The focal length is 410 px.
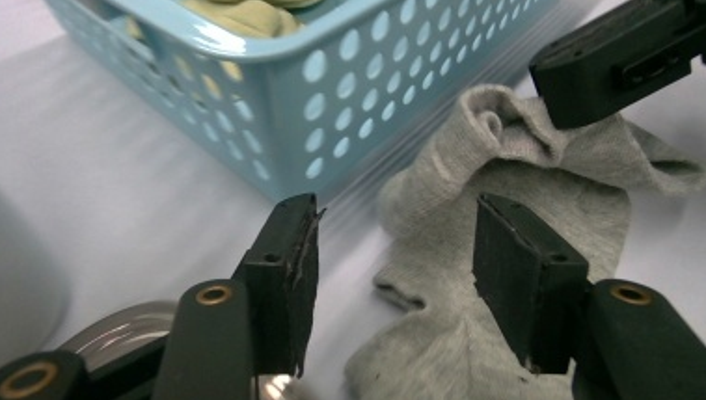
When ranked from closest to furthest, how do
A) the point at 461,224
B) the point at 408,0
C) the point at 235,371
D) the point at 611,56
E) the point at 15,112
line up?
the point at 235,371, the point at 611,56, the point at 408,0, the point at 461,224, the point at 15,112

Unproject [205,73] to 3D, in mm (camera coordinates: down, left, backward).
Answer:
(-40, 46, -127)

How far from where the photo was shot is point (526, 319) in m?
0.075

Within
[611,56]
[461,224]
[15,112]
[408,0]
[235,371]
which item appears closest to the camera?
[235,371]

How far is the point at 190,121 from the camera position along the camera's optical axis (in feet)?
0.566

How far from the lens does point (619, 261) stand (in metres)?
0.160

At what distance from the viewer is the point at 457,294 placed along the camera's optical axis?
0.462 feet

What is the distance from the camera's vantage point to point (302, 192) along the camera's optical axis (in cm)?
15.8

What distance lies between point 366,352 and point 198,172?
10.7 cm

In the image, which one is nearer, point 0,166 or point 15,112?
point 0,166

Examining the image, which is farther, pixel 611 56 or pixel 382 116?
pixel 382 116

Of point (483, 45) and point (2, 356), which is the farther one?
point (483, 45)

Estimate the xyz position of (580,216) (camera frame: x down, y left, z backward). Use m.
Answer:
(0.007, -0.097, -0.170)

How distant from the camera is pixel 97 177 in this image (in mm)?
174

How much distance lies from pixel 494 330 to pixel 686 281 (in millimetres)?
86

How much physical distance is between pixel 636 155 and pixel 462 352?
9.2cm

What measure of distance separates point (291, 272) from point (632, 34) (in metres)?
0.111

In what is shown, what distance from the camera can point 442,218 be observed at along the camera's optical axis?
165 millimetres

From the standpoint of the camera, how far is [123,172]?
0.176 meters

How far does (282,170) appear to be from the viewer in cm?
14.1

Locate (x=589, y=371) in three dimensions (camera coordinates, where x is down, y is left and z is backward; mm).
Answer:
(28, -39, -66)

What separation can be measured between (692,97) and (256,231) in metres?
0.247

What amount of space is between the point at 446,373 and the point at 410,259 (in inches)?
1.62
